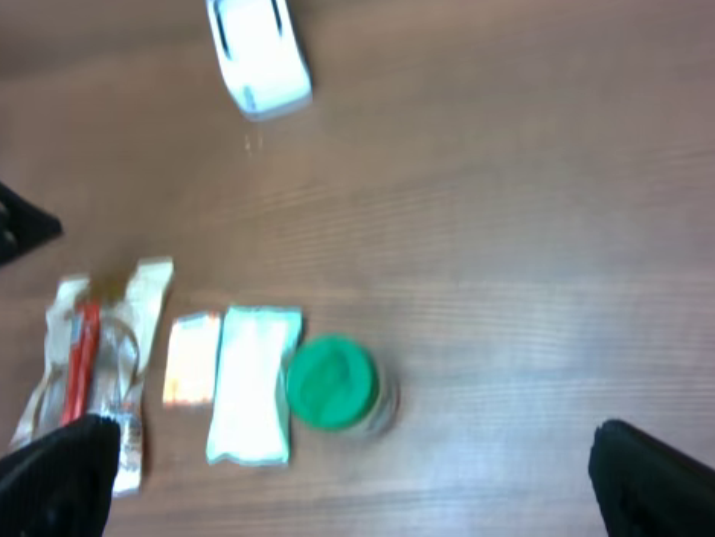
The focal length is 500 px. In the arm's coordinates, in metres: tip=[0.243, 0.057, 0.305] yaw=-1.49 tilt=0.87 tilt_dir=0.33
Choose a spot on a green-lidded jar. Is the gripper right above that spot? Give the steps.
Green-lidded jar: pixel (342, 392)
Going straight down, the gripper lands at: (475, 463)
Offset right in the picture: about -0.080 m
Offset up in the picture: about 0.045 m
Picture right, in the arm's axes = (cos(yaw), sin(yaw)) = (cos(-1.49), sin(-1.49)) = (0.081, -0.997)
Picture up, in the arm's axes = (-sin(yaw), cos(yaw)) = (0.997, 0.081)
Move = offset right * picture right + offset up * picture up = -0.080 * (0.081, -0.997) + 0.045 * (0.997, 0.081) = (0.038, 0.083) m
New position = tip + move = (0.243, 0.057) + (0.038, 0.083) = (0.281, 0.140) m
Length of the move = sqrt(0.038^2 + 0.083^2) = 0.091 m
Lined up (within 0.02 m)? 0.091 >= 0.02, so no
